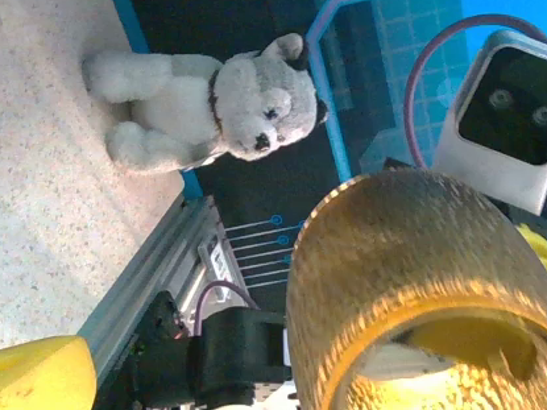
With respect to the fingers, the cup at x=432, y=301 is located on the right.
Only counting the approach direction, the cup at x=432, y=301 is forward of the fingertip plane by 8mm.
